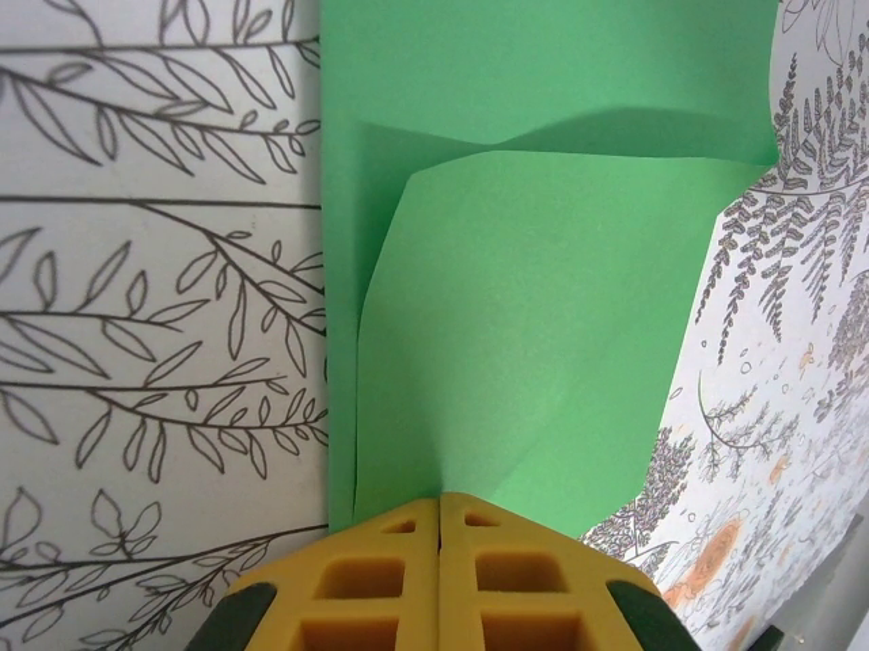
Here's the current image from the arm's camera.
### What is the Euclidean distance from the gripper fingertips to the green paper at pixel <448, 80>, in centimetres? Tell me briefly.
My estimate: 7cm.

